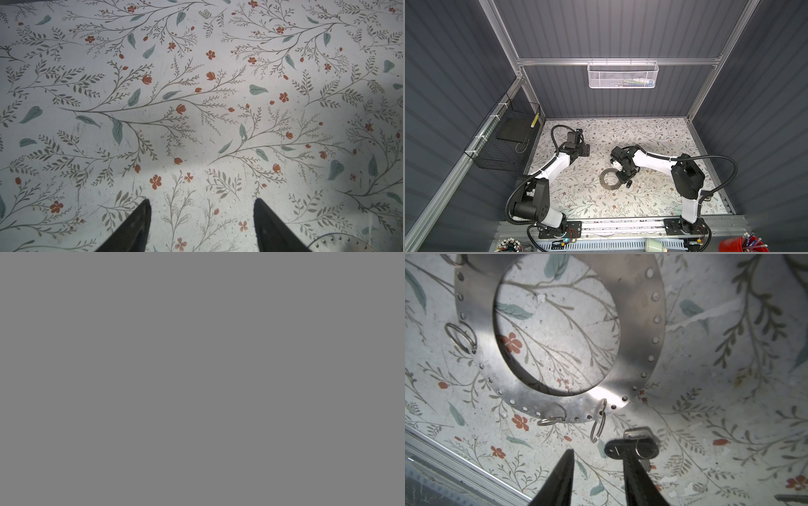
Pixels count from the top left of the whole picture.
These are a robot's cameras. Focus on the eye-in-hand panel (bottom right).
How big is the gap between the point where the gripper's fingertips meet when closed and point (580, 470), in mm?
80

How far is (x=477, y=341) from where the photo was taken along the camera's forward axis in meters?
0.101

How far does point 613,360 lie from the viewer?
3.90 inches

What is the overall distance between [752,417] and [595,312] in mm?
131

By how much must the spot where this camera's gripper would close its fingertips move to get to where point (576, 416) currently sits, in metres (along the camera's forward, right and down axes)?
(0.025, -0.018, -0.020)

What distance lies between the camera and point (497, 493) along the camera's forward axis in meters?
0.209

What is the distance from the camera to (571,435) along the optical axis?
135 millimetres

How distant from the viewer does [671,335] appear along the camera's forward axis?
87 mm

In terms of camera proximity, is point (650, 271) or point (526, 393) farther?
point (526, 393)

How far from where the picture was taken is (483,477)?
19.6cm

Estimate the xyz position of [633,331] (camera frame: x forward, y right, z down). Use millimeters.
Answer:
(89, 21, -27)

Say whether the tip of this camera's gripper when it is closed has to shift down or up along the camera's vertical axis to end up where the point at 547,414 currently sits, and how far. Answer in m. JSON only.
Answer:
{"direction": "up", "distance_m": 0.020}

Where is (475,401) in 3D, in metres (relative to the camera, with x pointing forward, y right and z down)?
(0.134, -0.117, 0.022)

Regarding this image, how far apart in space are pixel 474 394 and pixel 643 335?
155mm

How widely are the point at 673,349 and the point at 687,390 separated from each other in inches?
1.22

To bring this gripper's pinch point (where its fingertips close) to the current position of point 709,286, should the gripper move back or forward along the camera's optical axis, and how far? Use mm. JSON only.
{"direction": "back", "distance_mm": 20}

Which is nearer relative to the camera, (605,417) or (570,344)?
(570,344)

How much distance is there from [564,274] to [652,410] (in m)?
0.105

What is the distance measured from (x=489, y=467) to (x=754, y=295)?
0.938ft

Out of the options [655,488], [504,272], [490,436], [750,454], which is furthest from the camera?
[490,436]

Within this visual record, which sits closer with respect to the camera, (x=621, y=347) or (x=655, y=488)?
(x=655, y=488)

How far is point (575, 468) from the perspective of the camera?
6.10 inches

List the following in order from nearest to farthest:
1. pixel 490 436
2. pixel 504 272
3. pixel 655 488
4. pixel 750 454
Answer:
pixel 655 488
pixel 504 272
pixel 750 454
pixel 490 436

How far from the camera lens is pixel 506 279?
8.7 cm

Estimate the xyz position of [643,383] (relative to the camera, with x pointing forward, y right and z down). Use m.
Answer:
(0.102, 0.032, 0.004)

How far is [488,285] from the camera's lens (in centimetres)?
8.9

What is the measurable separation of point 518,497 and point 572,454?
196 mm
